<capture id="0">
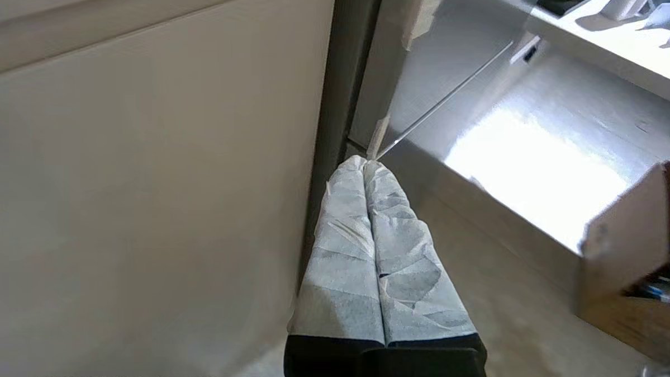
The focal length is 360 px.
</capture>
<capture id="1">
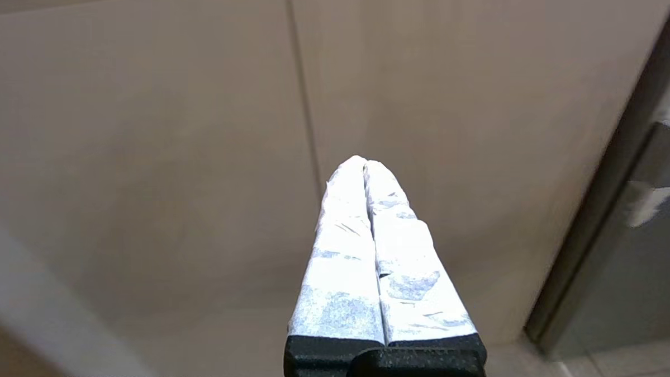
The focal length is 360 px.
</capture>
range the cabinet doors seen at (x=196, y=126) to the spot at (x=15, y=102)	0.22 m
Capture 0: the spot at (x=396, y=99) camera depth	0.51 m
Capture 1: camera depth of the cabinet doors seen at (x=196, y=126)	0.53 m
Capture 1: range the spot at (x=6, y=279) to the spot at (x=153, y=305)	0.26 m
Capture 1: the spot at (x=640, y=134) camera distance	0.64 m
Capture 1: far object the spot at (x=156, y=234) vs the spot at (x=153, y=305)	The spot at (x=153, y=305)
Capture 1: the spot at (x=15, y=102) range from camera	0.46 m
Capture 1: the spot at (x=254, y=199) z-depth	0.63 m
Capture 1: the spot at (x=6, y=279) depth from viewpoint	0.58 m
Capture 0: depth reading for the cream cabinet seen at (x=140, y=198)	0.36 m
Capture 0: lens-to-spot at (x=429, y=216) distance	1.51 m
